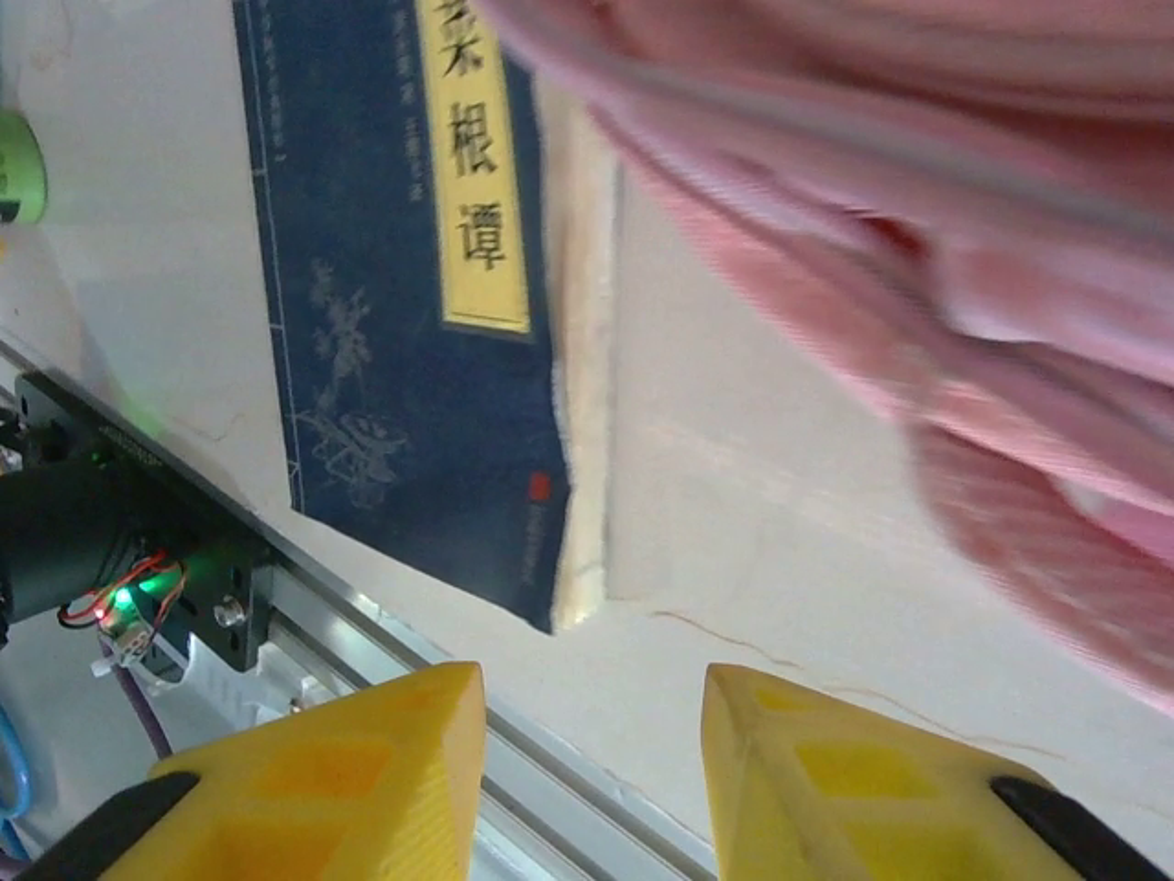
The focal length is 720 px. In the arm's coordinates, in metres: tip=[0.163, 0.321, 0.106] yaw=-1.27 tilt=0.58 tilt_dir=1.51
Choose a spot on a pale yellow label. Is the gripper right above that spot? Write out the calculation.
Pale yellow label: pixel (474, 182)
Spot straight below the gripper: (794, 496)
Gap right in the image ≈ -0.077 m
Gap up in the image ≈ 0.071 m
Image right, in the arm's axes = (cos(yaw), sin(yaw)) = (cos(-1.27), sin(-1.27)) = (0.296, -0.955)
Image up, in the arm's axes = (-sin(yaw), cos(yaw)) = (0.955, 0.296)
Move = gap right × image right + gap up × image up = -0.077 × (0.296, -0.955) + 0.071 × (0.955, 0.296) = (0.045, 0.095) m
New position = tip + move = (0.163, 0.321) + (0.045, 0.095) = (0.208, 0.416) m
Distance to move = √(0.045² + 0.095²) = 0.105 m
Lined up (within 0.02 m)? 0.105 ≥ 0.02, so no
